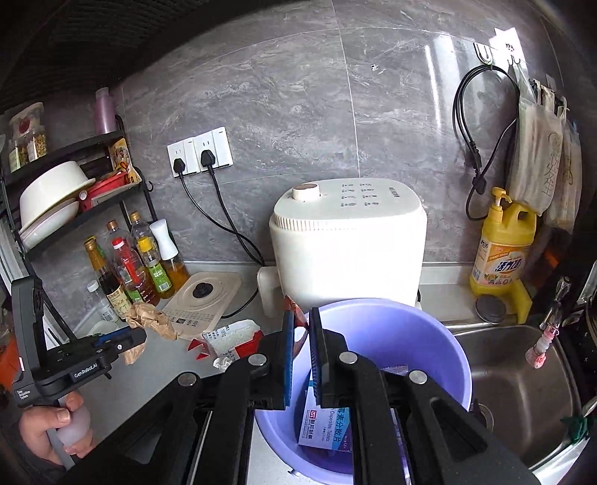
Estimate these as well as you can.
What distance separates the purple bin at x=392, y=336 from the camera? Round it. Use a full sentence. From where the picture was taken, the purple bin at x=392, y=336 is about 24 cm away.
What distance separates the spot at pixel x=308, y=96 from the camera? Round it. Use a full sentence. From where the picture was taken, the spot at pixel x=308, y=96 is about 35 cm away.
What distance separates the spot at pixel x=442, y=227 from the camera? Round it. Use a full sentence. From where the picture was taken, the spot at pixel x=442, y=227 is about 42 cm away.
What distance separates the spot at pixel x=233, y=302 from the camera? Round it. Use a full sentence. From where the picture was taken, the spot at pixel x=233, y=302 is about 53 cm away.
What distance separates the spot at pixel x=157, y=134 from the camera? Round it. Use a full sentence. From where the picture was taken, the spot at pixel x=157, y=134 is about 44 cm away.
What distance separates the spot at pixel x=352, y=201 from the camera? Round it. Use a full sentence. From where the picture was taken, the spot at pixel x=352, y=201 is about 27 cm away.
